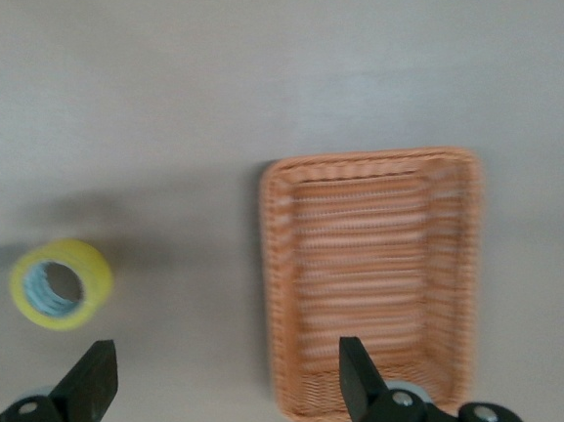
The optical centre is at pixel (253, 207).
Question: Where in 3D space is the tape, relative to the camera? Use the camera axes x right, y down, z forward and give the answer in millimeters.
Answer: [-205, 117, 461]

